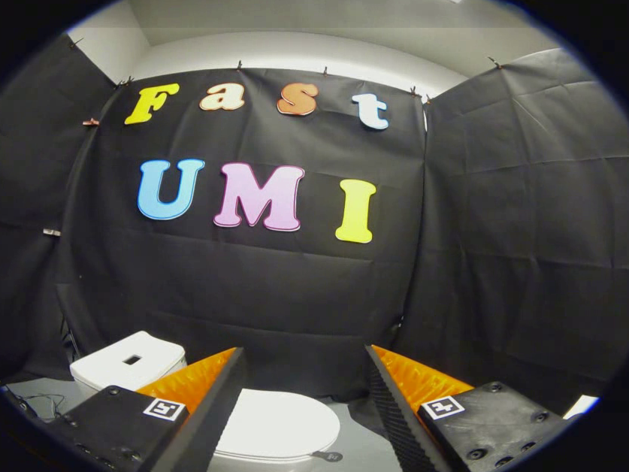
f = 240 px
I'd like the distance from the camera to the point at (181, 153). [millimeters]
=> 946 mm
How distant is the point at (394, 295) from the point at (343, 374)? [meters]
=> 0.531 m
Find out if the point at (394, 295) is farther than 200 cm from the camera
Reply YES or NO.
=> NO
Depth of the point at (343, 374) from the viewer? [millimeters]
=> 1014 mm
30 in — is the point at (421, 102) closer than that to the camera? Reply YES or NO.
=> NO
